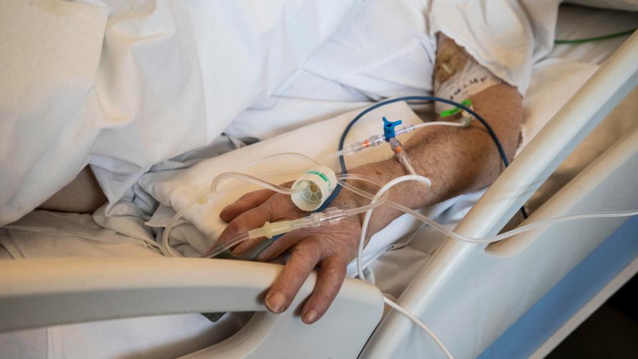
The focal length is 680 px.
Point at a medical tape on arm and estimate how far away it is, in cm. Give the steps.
Pixel: (463, 84)
Edges: (434, 104), (490, 71)
Apparent size = sqrt((490 - 434)^2 + (104 - 71)^2) = 65 px
Physical size ≈ 8.5 cm
Depth = focal length * physical size / apparent size = 680 * 8.5 / 65 = 88.9 cm
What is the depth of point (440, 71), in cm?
90.2
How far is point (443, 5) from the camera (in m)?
0.91
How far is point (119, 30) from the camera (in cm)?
67.7
